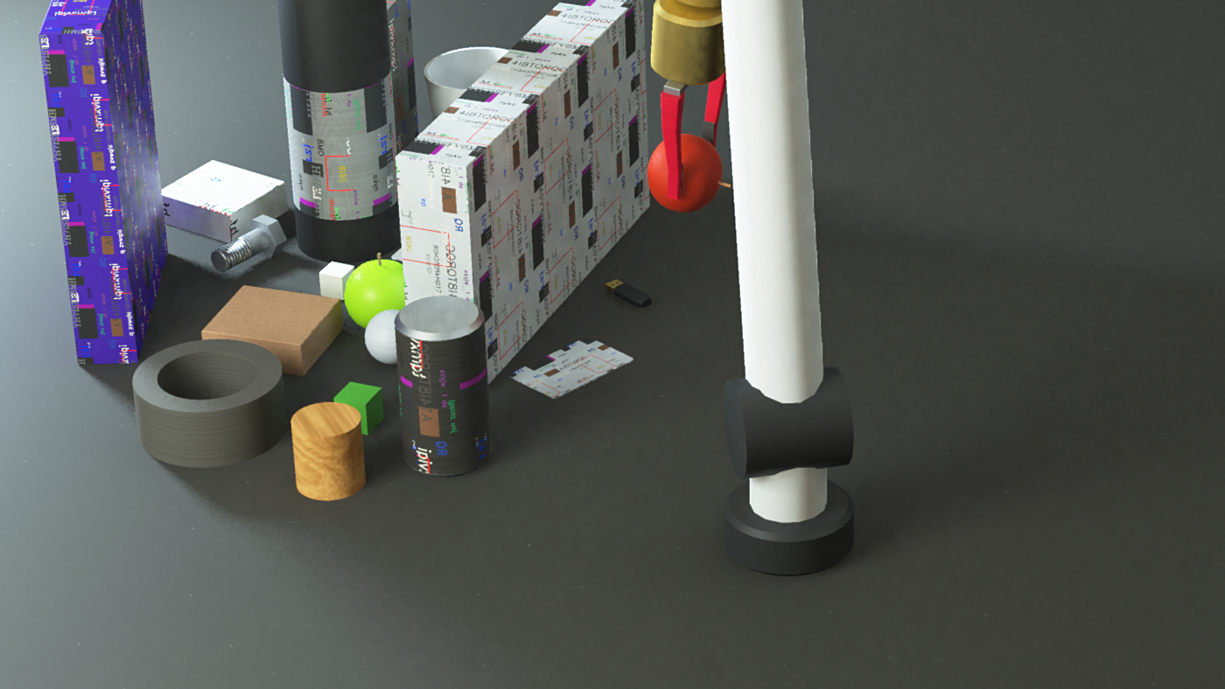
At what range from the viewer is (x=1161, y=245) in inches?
116.39

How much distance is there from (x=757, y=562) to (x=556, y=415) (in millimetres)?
275

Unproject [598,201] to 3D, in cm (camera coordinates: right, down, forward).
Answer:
(-1.1, -11.7, 293.8)

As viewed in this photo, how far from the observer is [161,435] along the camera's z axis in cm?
268.9

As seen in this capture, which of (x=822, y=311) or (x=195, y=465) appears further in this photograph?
(x=822, y=311)

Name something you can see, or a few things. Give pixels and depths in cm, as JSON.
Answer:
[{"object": "can", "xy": [443, 386], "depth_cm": 262.5}]

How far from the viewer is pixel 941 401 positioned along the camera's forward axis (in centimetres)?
274.2

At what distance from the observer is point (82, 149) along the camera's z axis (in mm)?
2745

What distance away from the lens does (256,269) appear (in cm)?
297.0

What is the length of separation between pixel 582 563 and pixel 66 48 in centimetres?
56.3

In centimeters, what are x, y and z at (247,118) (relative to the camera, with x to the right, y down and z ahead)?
(-32.8, -20.3, 322.9)

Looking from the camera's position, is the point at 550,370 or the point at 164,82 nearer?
the point at 550,370

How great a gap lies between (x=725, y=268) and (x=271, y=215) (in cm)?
39.7

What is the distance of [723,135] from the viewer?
3165 mm

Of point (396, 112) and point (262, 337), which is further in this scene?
point (396, 112)

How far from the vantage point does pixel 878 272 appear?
2.930 meters

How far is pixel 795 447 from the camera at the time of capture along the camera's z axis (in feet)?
8.171

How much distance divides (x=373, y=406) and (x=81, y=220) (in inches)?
10.76
